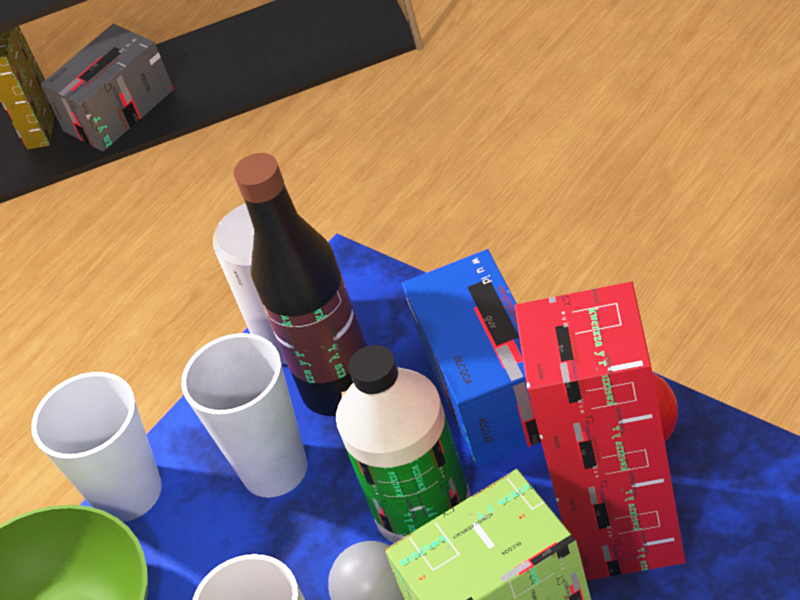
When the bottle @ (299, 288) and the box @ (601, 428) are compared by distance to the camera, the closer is the box.
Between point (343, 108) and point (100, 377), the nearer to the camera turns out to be point (100, 377).
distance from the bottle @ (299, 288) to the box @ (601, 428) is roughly 0.26 m
